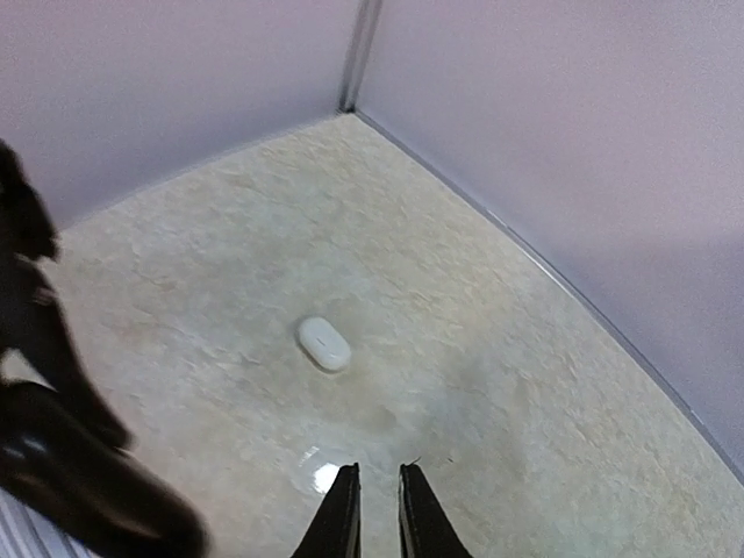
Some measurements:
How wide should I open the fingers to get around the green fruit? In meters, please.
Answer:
The camera can't see the green fruit from here.
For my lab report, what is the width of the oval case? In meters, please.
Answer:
0.040 metres, roughly.
